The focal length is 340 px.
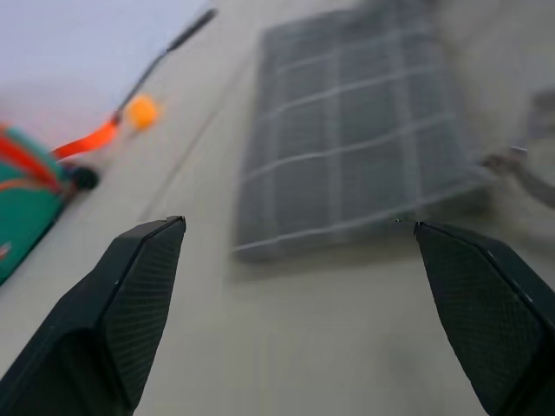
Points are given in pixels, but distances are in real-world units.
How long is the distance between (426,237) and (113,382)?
8.5cm

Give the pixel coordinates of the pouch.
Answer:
[355, 129]

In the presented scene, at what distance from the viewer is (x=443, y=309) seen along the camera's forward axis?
8.7cm

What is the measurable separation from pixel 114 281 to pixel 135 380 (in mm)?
22

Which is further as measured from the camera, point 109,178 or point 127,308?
point 109,178

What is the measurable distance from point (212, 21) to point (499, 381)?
709 mm

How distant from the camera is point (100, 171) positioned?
20.61 inches

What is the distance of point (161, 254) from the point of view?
0.266 ft

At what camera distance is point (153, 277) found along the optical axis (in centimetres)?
7.5

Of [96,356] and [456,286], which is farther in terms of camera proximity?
[456,286]

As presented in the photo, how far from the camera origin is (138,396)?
2.76 inches

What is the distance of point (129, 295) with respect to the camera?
0.063m

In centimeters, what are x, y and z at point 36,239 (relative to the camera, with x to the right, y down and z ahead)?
(-34.6, 4.4, 48.9)

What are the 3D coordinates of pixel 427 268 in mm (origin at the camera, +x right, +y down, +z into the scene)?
(44, 17, 97)

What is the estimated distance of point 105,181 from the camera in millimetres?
484

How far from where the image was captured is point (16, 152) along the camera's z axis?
424mm

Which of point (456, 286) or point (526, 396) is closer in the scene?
point (526, 396)
